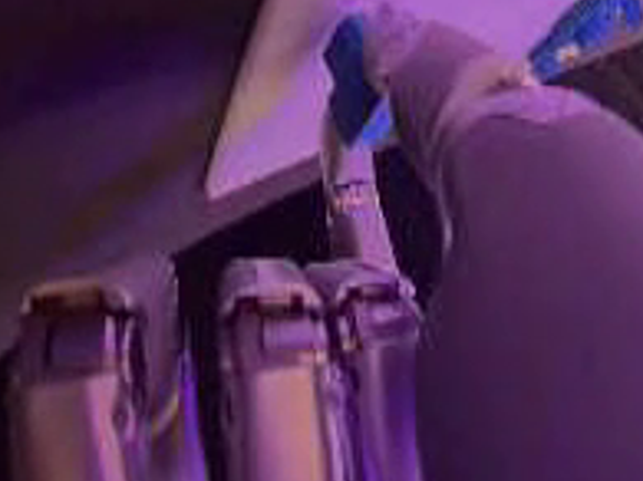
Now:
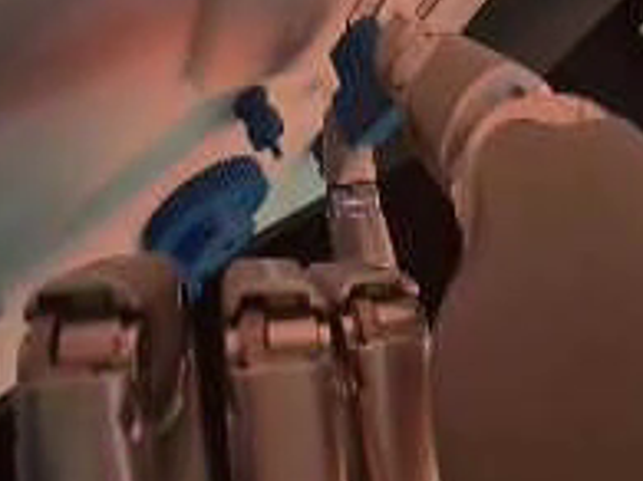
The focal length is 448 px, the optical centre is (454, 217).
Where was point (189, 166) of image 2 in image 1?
out of view
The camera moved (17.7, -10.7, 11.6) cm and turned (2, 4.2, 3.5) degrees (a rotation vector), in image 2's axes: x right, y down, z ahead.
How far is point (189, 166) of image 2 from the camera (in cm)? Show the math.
Match in image 1: out of view, so can't triangulate
Depth: about 15.3 cm
